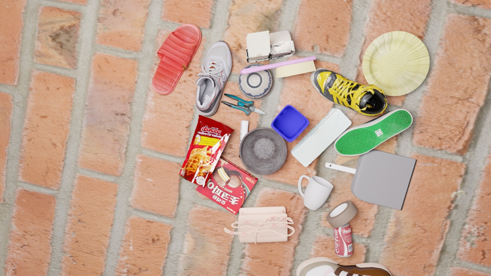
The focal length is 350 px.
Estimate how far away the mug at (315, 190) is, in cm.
109.3
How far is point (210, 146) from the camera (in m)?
1.078
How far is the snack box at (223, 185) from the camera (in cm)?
113.5
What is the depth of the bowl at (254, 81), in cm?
108.1
